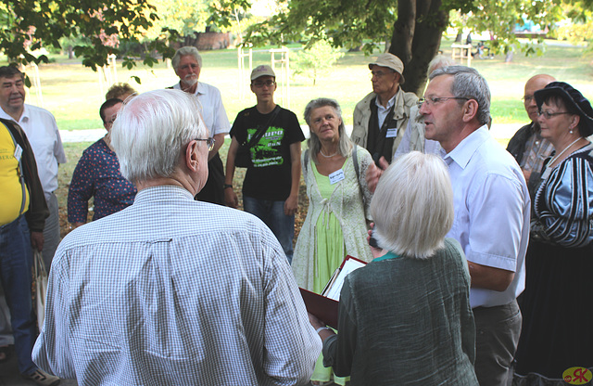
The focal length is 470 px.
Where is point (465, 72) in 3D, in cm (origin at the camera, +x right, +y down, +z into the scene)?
(81, -58, 228)

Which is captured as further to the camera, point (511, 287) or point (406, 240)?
point (511, 287)

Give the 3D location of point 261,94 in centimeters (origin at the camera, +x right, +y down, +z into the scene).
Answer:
(-35, -100, 482)

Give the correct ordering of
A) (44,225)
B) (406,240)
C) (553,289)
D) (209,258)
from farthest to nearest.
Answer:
1. (44,225)
2. (553,289)
3. (406,240)
4. (209,258)

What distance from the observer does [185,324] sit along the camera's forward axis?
138 cm

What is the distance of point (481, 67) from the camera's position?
2888cm

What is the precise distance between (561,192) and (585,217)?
193 millimetres

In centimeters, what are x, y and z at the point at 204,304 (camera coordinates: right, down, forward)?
(-27, 32, 138)

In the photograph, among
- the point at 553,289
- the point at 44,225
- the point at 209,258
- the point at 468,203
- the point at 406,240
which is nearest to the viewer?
the point at 209,258

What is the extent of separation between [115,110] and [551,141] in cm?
301

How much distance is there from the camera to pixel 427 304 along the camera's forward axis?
1633mm

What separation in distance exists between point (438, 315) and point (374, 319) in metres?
0.23

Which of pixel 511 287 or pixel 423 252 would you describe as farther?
pixel 511 287

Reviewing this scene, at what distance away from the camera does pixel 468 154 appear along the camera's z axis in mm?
2207

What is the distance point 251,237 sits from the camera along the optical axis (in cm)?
141

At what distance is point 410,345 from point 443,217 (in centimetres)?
46

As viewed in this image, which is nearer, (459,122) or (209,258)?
(209,258)

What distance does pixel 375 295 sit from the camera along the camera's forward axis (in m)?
1.60

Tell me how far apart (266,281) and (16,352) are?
3143 millimetres

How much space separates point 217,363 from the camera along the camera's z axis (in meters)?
1.45

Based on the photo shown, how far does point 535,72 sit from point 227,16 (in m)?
22.8

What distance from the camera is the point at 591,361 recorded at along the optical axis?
2865mm

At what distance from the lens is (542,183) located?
119 inches
